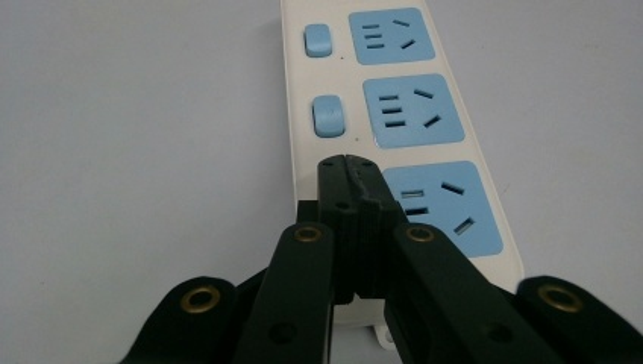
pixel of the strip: column 395, row 114
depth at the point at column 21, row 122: 16.4 cm.
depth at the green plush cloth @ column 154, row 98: No green plush cloth in view.
